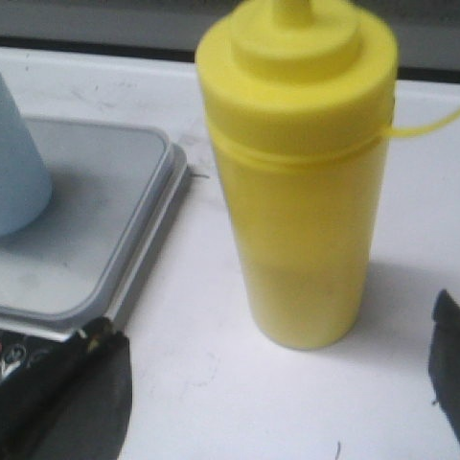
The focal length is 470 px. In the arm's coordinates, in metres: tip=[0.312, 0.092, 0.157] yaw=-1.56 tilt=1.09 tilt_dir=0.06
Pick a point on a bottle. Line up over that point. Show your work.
Bottle: at (296, 74)
Spot straight below the gripper: below the image
Offset right in the image ~ 0.009 m
Offset up in the image ~ 0.060 m
Image right, in the arm's axes = (cos(yaw), sin(yaw)) = (cos(-1.56), sin(-1.56)) = (0.011, -1.000)
Image up, in the arm's axes = (-sin(yaw), cos(yaw)) = (1.000, 0.011)
Move = offset right * image right + offset up * image up = 0.009 * (0.011, -1.000) + 0.060 * (1.000, 0.011) = (0.060, -0.008) m
Target = tip + move = (0.312, 0.092) + (0.060, -0.008) = (0.372, 0.084) m
Distance to move = sqrt(0.060**2 + (-0.008)**2) = 0.061 m
Lined up already (within 0.02 m)? 0.061 >= 0.02, so no
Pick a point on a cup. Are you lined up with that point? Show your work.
Cup: at (7, 179)
Spot straight below the gripper: below the image
Offset right in the image ~ -0.135 m
Offset up in the image ~ 0.115 m
Image right, in the arm's axes = (cos(yaw), sin(yaw)) = (cos(-1.56), sin(-1.56)) = (0.011, -1.000)
Image up, in the arm's axes = (-sin(yaw), cos(yaw)) = (1.000, 0.011)
Move = offset right * image right + offset up * image up = -0.135 * (0.011, -1.000) + 0.115 * (1.000, 0.011) = (0.114, 0.136) m
Target = tip + move = (0.312, 0.092) + (0.114, 0.136) = (0.426, 0.228) m
Distance to move = sqrt(0.114**2 + 0.136**2) = 0.177 m
Lined up (within 0.02 m)? 0.177 >= 0.02, so no
